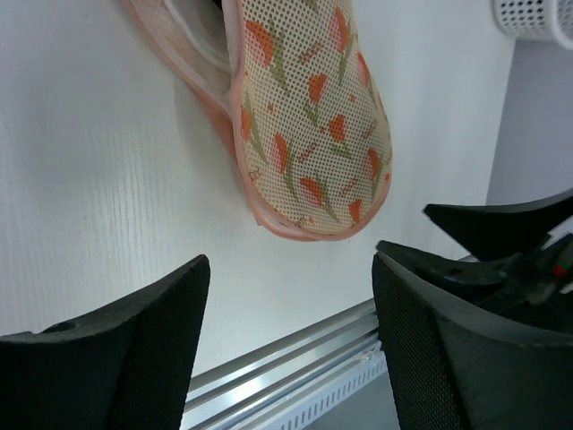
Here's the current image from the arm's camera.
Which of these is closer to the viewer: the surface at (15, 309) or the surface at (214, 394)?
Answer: the surface at (15, 309)
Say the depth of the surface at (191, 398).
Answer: 0.308 m
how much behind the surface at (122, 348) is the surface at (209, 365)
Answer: 0.243 m
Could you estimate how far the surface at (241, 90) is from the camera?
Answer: 0.217 m
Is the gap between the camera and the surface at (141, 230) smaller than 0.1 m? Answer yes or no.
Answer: no
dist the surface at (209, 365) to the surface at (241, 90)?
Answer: 0.239 m
